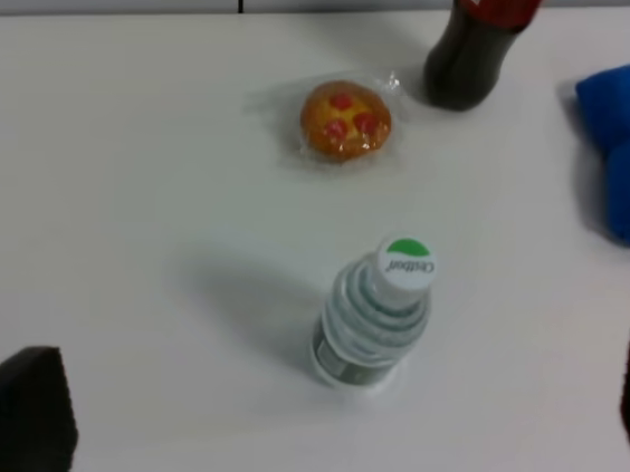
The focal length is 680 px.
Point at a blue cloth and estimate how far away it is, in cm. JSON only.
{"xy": [620, 98], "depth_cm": 55.2}
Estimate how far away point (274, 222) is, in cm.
50.2
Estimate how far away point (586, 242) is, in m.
0.53
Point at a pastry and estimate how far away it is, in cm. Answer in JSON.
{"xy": [344, 115], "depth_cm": 50.2}
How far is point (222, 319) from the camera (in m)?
0.46
